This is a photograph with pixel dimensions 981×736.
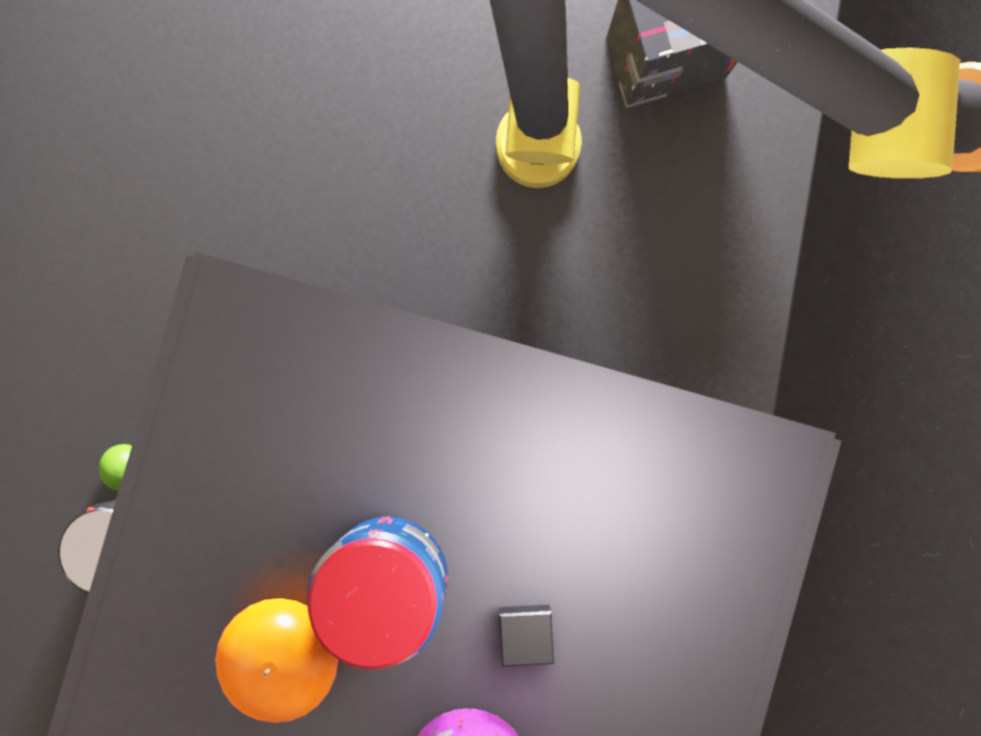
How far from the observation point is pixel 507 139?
3.797 feet

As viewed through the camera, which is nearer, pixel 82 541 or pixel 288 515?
pixel 288 515

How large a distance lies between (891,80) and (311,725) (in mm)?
504

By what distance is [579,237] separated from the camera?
1.283 metres

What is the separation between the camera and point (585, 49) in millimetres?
1288

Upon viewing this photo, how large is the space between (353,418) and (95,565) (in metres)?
0.404

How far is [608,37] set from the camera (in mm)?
1266

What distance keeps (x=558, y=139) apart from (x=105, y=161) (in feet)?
1.450

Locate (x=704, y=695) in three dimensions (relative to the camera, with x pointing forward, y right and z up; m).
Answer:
(0.829, 0.129, -0.197)

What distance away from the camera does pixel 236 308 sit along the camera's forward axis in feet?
2.740

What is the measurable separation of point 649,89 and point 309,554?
594 millimetres

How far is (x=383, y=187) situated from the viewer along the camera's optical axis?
1284mm

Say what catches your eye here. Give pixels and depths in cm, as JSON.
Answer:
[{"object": "box", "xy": [659, 56], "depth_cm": 111.2}]

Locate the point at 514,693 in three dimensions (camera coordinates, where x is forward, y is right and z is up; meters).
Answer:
(0.829, 0.015, -0.196)

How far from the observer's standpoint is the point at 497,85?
4.222ft

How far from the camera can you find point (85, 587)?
112.8cm

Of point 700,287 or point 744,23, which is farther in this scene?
point 700,287

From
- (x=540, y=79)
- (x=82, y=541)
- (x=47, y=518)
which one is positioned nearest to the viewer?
(x=540, y=79)
